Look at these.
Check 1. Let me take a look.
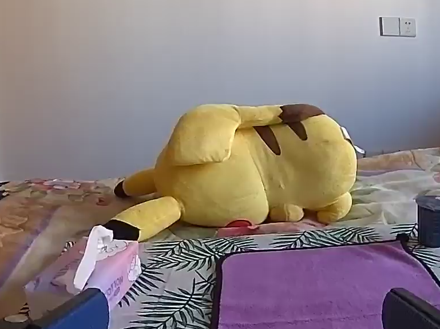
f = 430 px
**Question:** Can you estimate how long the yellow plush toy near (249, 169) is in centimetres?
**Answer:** 38.2 cm.

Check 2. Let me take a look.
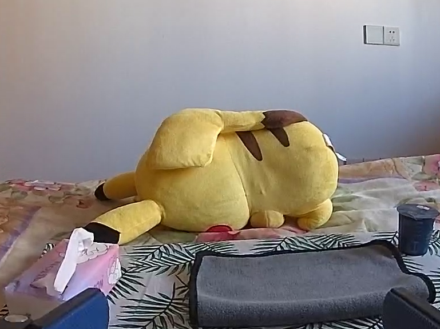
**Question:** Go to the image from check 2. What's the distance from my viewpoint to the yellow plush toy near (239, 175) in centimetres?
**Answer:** 77.6 cm.

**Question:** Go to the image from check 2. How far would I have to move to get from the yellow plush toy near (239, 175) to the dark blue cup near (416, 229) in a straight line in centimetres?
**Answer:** 33.0 cm.

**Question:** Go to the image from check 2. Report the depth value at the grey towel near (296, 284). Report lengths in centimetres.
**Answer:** 53.9 cm.

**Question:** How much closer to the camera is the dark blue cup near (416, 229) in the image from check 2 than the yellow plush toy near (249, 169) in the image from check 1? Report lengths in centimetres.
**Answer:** 15.9 cm.

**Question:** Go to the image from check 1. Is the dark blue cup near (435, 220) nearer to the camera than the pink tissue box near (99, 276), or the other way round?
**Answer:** The pink tissue box.

